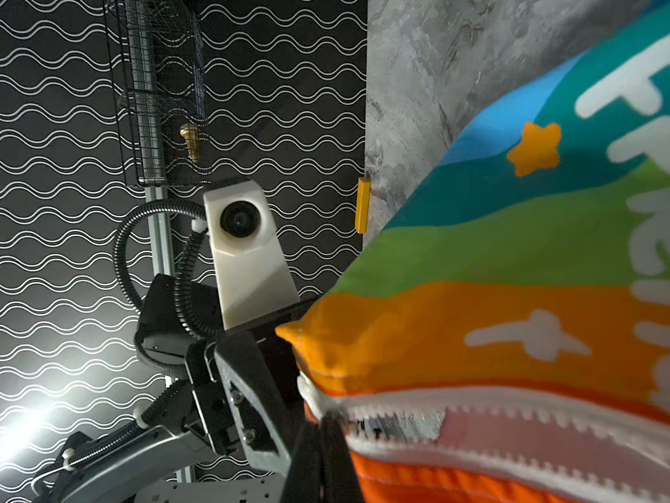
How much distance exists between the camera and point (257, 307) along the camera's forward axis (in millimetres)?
191

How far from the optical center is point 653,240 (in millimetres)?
108

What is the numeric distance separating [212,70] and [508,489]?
0.673m

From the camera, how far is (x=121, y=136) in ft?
1.851

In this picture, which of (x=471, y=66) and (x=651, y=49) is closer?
(x=651, y=49)

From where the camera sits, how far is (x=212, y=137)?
597mm

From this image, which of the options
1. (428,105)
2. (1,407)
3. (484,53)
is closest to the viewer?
(484,53)

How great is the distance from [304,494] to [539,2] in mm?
260

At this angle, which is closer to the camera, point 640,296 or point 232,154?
point 640,296

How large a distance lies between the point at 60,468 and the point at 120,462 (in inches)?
3.30

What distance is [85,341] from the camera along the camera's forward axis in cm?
60.9

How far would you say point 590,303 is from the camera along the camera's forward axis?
0.342ft

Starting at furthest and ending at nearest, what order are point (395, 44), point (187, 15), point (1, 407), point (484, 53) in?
point (1, 407), point (187, 15), point (395, 44), point (484, 53)

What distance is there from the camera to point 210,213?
0.160 meters

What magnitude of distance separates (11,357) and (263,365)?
75.5cm

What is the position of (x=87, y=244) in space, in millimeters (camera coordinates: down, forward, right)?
(-12, 581, -469)

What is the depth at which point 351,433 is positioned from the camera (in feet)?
0.347

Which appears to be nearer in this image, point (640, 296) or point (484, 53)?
point (640, 296)

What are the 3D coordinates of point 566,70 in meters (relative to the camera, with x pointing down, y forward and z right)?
(-0.074, 0.145, 0.101)

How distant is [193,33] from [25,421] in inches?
30.54

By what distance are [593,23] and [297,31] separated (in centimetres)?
54.7

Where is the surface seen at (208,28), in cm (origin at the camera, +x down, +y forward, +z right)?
(-37.3, 56.6, -22.7)

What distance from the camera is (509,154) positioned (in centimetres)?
15.6
